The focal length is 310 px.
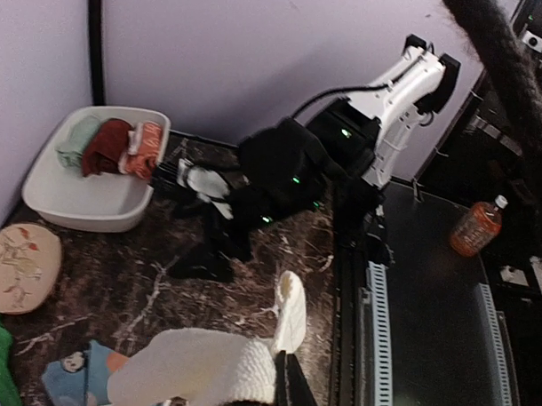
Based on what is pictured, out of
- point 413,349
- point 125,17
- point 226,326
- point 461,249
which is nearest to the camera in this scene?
point 226,326

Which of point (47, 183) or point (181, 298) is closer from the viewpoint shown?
point (181, 298)

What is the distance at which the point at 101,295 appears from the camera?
46.1 cm

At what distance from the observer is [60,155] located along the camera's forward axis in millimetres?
589

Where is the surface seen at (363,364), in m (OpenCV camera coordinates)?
(0.171, 0.295, 0.487)

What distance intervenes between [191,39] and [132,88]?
245 mm

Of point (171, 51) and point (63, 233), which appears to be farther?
point (171, 51)

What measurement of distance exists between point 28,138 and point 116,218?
342mm

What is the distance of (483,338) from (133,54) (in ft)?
3.83

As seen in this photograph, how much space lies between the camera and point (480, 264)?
29.08 inches

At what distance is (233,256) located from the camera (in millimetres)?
339

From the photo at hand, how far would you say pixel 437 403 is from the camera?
44.7cm

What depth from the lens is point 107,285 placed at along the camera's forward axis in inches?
18.76

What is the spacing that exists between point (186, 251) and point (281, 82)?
1.556 ft

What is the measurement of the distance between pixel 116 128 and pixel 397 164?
781 millimetres

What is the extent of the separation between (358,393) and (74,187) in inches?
27.99

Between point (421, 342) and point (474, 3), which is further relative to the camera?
point (421, 342)

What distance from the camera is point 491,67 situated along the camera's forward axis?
0.30m

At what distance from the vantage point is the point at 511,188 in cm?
77.0

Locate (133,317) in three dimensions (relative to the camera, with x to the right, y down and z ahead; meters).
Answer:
(-0.231, 0.193, 0.453)

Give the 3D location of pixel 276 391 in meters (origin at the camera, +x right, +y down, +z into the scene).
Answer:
(0.002, 0.049, 0.069)

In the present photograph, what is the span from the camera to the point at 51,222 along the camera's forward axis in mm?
501

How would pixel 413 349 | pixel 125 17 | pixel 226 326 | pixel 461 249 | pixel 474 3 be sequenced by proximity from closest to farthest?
pixel 474 3 → pixel 226 326 → pixel 413 349 → pixel 125 17 → pixel 461 249
